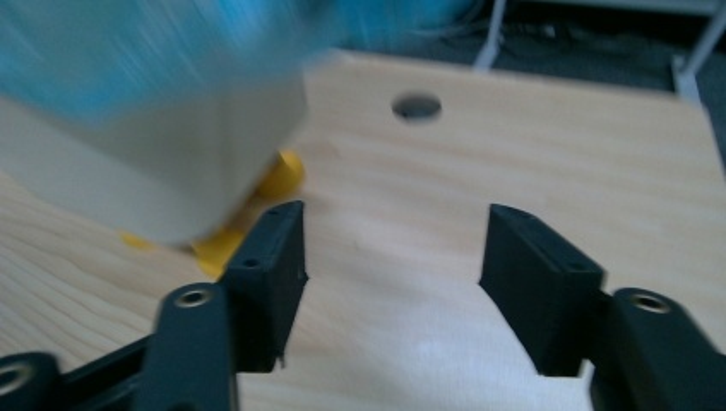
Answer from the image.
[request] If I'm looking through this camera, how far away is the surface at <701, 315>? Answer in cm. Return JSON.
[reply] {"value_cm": 21.3}
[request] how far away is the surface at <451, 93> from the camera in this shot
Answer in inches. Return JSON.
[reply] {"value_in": 15.1}
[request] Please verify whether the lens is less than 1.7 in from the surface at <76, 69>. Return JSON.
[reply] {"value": false}
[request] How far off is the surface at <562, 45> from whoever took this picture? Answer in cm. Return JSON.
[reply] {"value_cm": 169.3}
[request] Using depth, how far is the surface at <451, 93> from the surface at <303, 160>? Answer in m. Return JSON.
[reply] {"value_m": 0.170}
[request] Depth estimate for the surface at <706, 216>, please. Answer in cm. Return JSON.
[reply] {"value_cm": 25.7}
